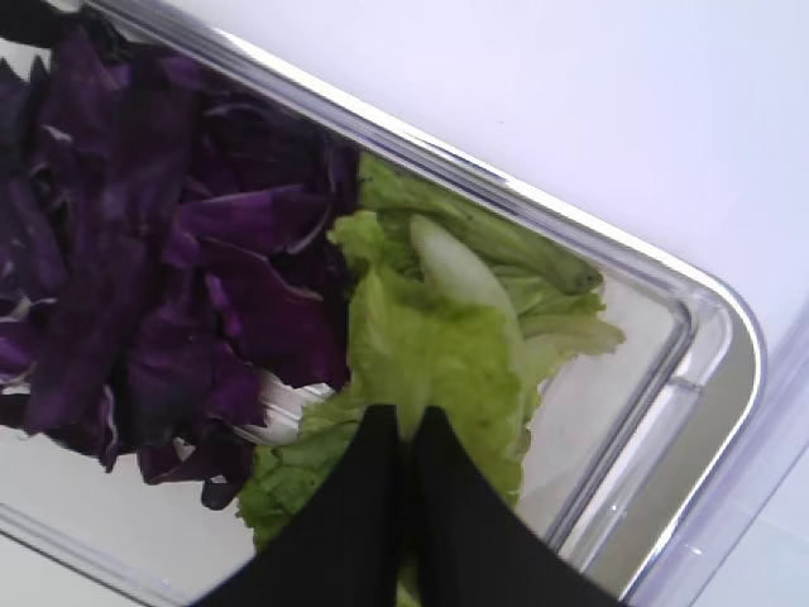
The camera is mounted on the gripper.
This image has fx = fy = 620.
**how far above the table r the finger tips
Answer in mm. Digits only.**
77

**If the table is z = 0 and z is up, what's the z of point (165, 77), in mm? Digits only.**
34

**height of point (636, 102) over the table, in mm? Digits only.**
0

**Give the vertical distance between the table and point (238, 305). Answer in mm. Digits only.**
24

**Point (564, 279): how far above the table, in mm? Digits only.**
25

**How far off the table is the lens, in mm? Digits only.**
186

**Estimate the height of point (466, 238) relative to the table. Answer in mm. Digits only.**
23

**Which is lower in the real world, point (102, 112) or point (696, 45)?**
point (696, 45)

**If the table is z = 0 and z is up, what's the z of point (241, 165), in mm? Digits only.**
27

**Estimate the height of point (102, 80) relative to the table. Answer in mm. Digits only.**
34

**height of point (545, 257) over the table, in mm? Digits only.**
25

